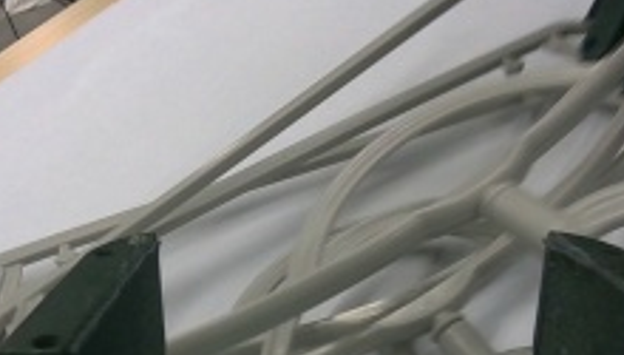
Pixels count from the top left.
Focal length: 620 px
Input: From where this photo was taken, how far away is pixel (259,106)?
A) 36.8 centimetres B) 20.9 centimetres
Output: A
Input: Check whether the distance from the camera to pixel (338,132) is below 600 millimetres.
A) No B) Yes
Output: B
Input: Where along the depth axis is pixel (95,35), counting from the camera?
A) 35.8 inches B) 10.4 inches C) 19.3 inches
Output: C
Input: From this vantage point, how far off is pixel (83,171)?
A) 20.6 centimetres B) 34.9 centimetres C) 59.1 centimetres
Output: B
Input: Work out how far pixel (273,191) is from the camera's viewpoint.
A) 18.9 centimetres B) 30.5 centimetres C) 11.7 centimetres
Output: B
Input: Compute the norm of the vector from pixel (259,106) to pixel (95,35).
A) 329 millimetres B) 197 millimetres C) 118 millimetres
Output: B
